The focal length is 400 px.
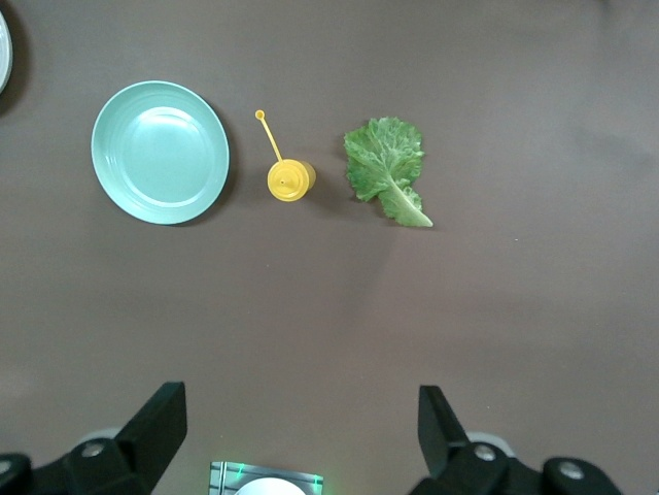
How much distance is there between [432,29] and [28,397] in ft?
2.84

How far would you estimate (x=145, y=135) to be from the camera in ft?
1.89

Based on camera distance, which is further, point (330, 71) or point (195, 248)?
point (195, 248)

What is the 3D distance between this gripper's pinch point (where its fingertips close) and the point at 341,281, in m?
0.46

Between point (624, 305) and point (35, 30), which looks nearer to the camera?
point (35, 30)

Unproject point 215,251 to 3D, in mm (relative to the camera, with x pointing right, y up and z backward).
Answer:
(-180, -3, -614)

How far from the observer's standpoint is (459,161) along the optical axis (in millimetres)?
581

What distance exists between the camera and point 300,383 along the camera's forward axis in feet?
2.15

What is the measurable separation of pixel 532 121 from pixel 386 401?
0.49m

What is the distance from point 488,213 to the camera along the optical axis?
594 millimetres

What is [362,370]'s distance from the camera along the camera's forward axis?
2.122 feet

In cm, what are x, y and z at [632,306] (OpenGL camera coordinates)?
(46.9, -9.0, -61.6)

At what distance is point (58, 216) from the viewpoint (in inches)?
24.01

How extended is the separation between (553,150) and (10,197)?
81.8cm

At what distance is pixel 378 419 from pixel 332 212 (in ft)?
1.16

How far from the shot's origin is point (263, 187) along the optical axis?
0.59 meters

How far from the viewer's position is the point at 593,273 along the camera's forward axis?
60.8 centimetres

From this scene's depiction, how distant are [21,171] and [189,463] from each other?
54.7cm

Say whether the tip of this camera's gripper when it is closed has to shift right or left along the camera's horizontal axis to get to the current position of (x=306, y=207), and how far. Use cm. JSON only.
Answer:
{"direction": "left", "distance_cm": 2.8}

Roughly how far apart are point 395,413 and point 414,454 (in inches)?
3.35

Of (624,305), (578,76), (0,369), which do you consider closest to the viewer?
(578,76)

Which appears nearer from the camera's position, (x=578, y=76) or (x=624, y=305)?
(x=578, y=76)

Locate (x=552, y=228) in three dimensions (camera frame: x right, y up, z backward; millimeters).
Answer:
(331, 32, -596)

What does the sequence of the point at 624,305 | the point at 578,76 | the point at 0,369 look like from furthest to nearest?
1. the point at 0,369
2. the point at 624,305
3. the point at 578,76

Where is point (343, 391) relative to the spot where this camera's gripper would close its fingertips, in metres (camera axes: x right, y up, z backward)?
(0.029, -0.174, -0.491)

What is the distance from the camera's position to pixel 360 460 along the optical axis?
67.9cm

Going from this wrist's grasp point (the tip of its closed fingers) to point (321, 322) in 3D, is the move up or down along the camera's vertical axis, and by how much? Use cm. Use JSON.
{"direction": "down", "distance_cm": 5.6}
